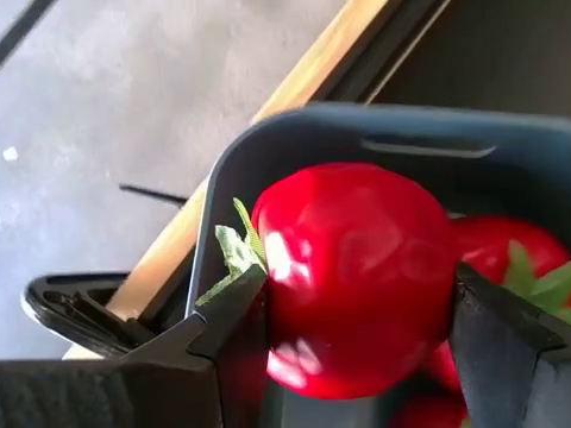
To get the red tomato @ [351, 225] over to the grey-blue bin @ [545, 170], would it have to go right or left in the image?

Right.

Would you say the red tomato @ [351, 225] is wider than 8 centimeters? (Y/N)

N.

